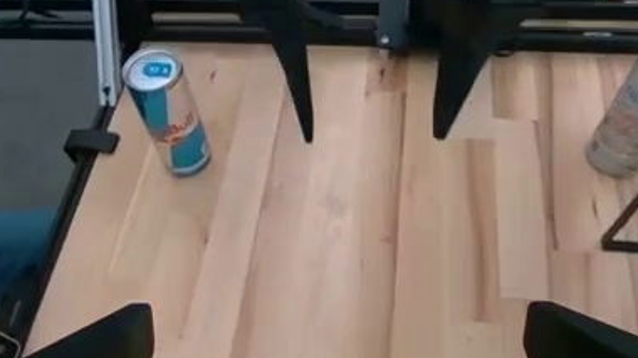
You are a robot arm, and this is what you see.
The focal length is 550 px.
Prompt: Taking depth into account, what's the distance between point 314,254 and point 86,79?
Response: Roughly 178.7 cm

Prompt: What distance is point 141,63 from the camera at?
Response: Roughly 48.8 cm

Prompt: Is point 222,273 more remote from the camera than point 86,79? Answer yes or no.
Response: No

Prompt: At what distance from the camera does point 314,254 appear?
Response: Roughly 51.9 cm

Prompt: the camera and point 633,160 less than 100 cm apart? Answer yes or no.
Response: Yes

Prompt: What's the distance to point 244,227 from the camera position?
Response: Roughly 54.0 cm

